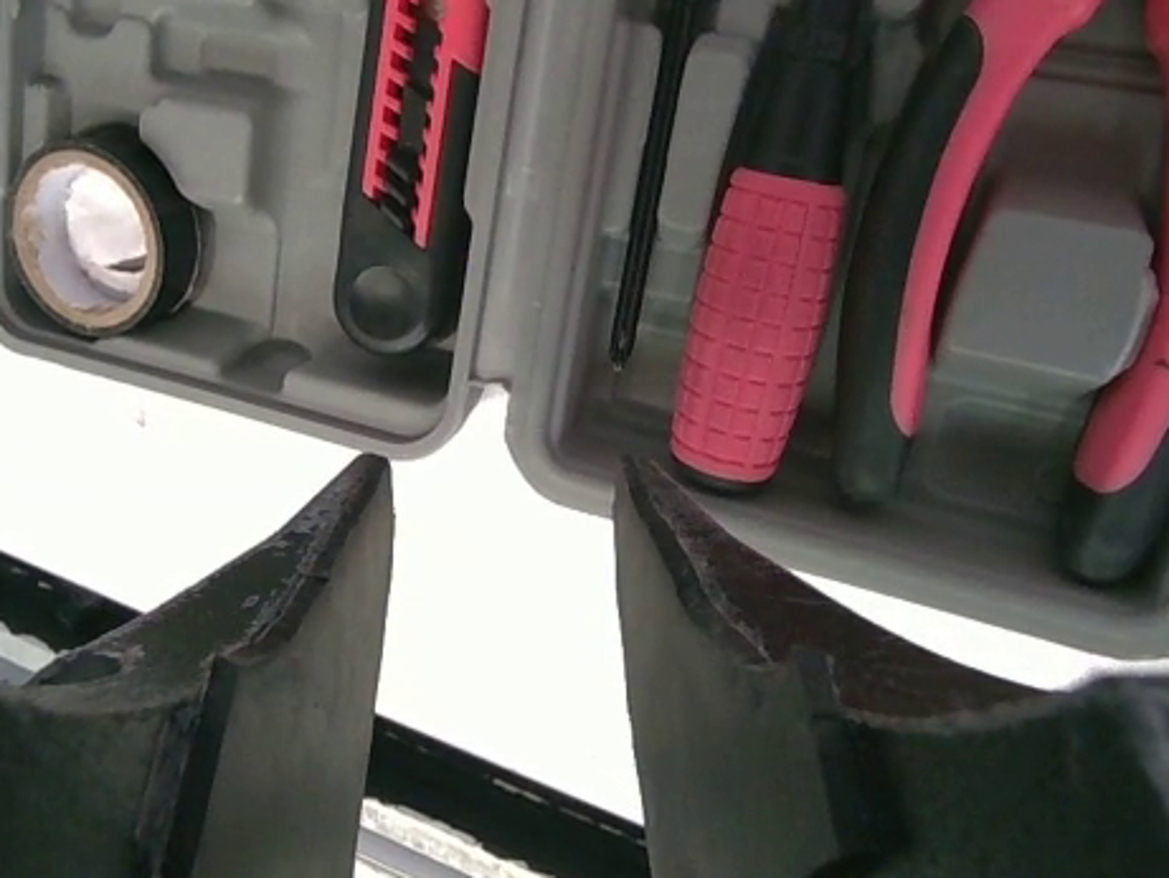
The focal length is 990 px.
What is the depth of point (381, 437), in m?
0.196
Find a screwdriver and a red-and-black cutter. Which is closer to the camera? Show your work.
Screwdriver: pixel (762, 300), depth ≈ 16.5 cm
Red-and-black cutter: pixel (406, 229), depth ≈ 18.8 cm
Compare the depths: 16.5 < 18.8
Closer to the camera: screwdriver
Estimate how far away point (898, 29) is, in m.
0.161
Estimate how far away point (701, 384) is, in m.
0.172
